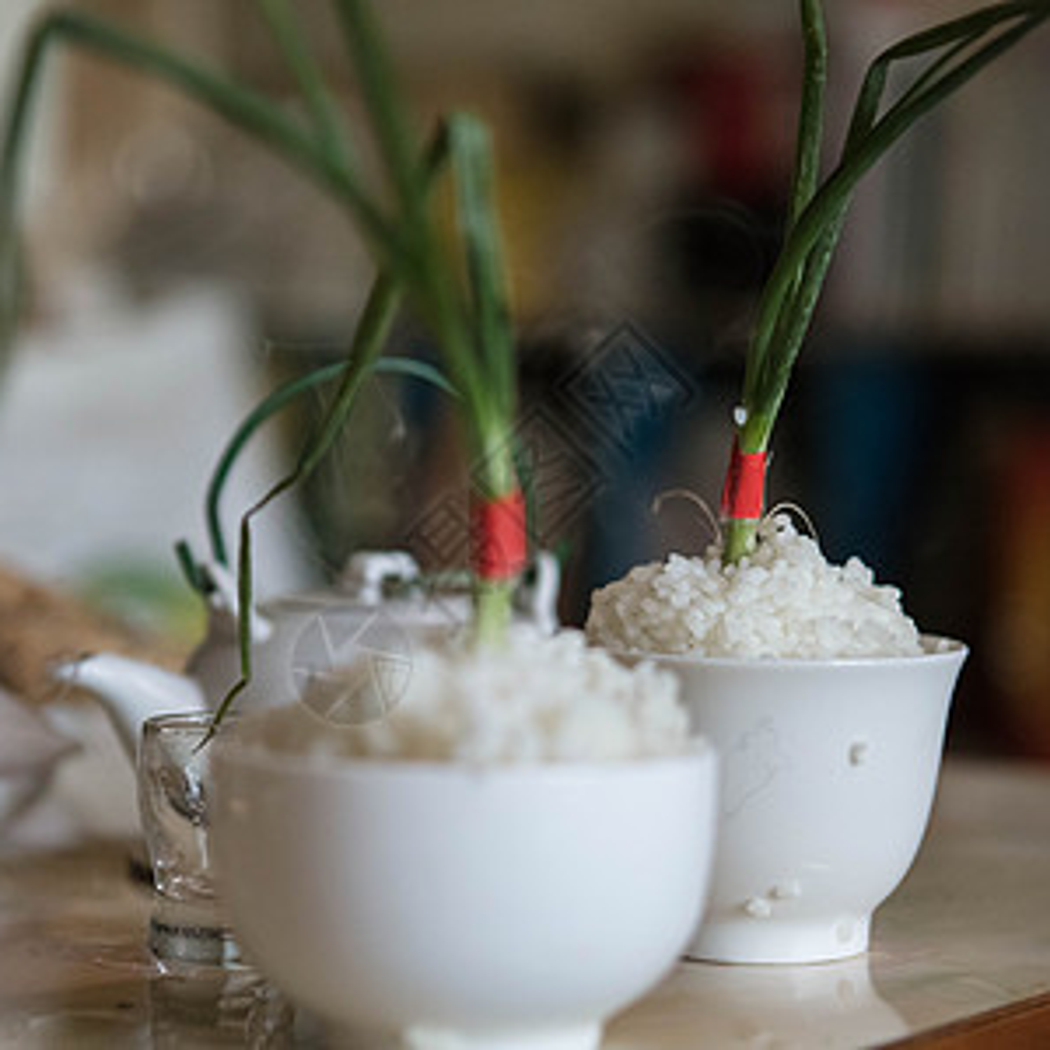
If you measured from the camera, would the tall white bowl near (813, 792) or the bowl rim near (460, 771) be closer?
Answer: bowl rim
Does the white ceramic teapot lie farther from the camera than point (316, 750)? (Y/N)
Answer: Y
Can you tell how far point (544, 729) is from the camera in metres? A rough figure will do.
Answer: 0.73
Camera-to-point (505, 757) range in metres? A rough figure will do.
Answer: 0.73
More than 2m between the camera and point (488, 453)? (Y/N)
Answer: N
